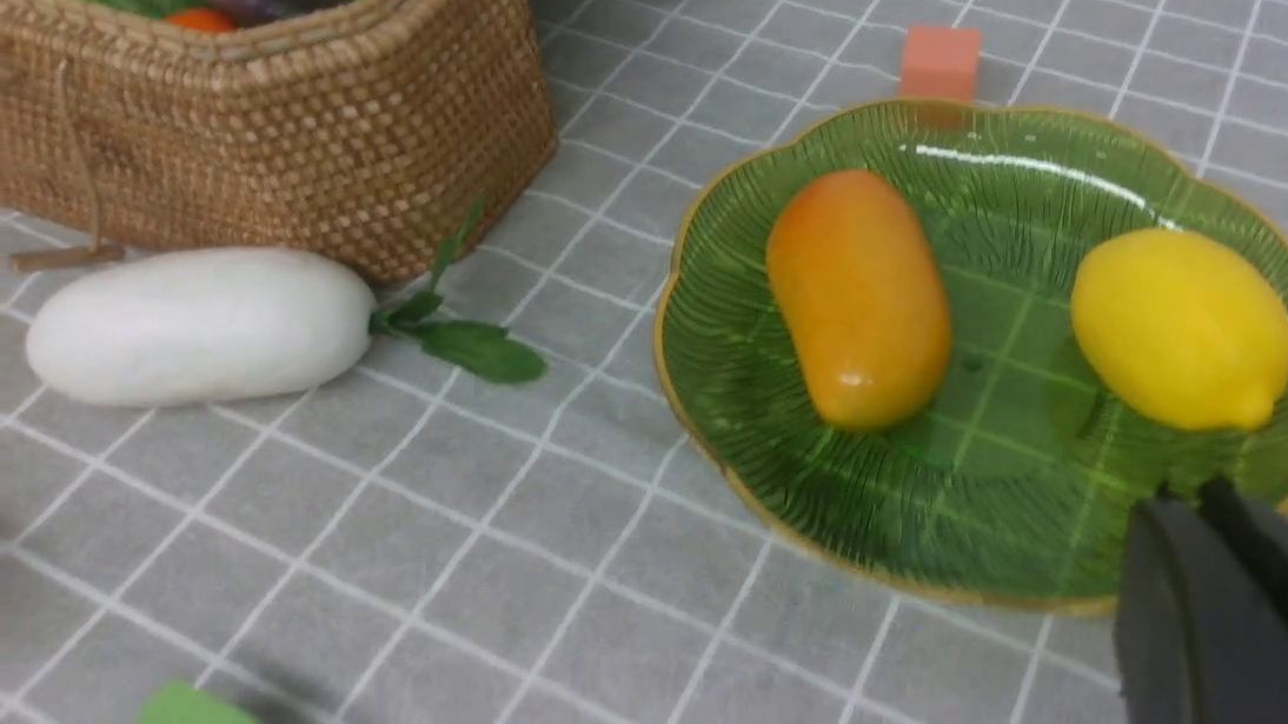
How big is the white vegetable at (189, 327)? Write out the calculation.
Physical size ≈ 12.5 cm
Endpoints: (26, 342), (372, 311)
Apparent size = sqrt((372 - 26)^2 + (342 - 311)^2) = 347 px
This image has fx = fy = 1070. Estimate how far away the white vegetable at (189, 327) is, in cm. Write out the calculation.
Depth = focal length * physical size / apparent size = 1070 * 12.5 / 347 = 38.5 cm
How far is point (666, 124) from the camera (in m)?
0.536
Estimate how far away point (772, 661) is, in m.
0.350
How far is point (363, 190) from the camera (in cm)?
41.8
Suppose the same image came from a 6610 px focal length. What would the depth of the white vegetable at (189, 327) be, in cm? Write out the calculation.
Depth = focal length * physical size / apparent size = 6610 * 12.5 / 347 = 238.1 cm
